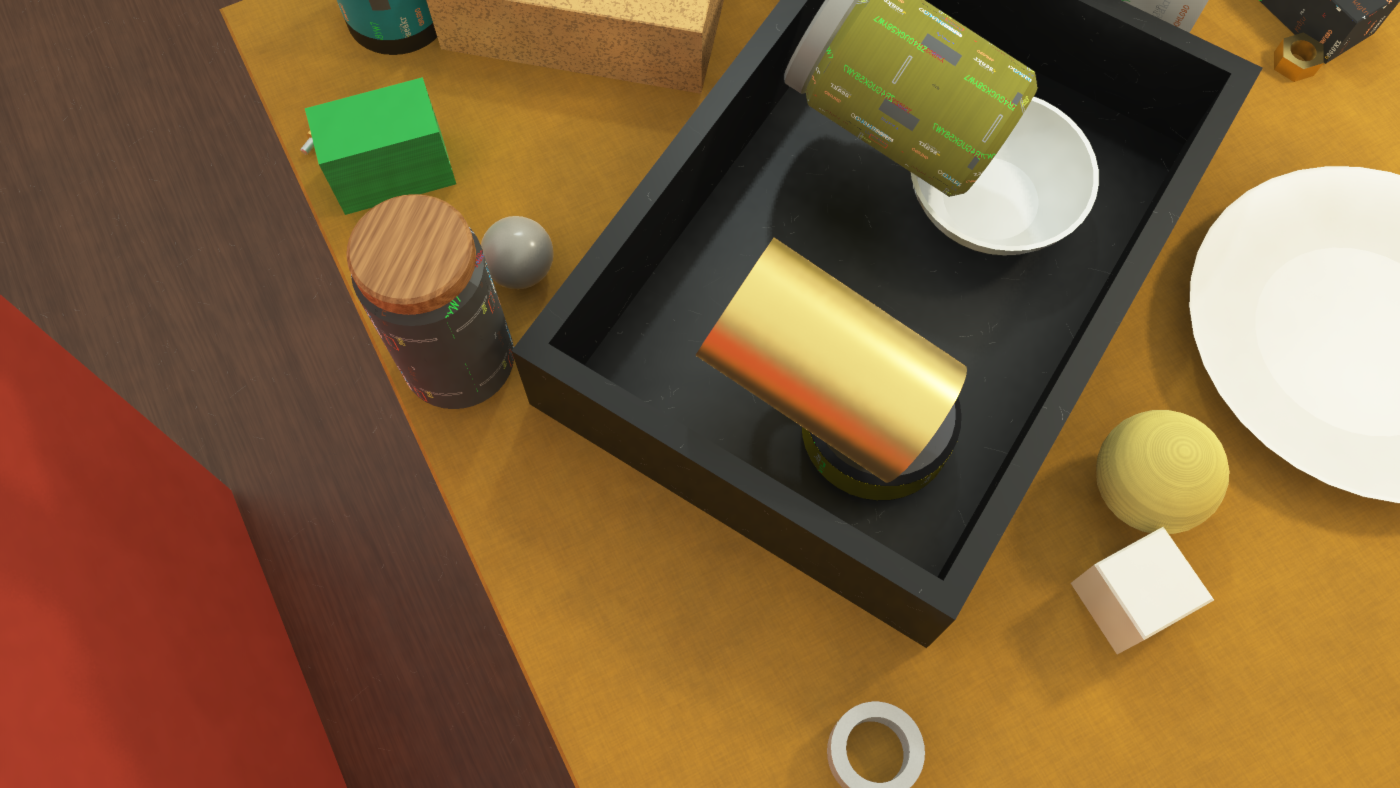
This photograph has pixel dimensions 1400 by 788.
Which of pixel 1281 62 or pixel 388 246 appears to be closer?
pixel 388 246

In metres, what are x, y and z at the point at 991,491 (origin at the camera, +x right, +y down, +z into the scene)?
(0.150, 0.050, 0.614)

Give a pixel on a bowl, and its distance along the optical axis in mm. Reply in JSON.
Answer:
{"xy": [1022, 188], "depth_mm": 736}

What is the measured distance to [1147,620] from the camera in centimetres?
59.9

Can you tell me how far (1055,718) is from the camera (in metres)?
0.623

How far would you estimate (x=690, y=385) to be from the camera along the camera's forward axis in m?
0.689

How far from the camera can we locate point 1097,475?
0.643 metres

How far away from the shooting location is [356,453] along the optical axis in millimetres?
1434

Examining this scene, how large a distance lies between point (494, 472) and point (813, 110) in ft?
1.009

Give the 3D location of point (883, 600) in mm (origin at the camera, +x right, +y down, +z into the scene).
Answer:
(94, 105, 608)

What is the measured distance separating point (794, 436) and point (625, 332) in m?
0.117

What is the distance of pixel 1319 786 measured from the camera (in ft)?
2.003

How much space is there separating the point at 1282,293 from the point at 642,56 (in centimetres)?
41.5

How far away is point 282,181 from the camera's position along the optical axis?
5.174 ft

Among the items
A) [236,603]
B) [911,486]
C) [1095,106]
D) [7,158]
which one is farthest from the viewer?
[7,158]

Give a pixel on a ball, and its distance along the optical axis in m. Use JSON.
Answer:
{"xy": [517, 252], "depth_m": 0.679}

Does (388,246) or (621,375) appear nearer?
(388,246)

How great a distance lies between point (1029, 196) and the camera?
0.734 metres

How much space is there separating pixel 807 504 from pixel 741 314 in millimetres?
102
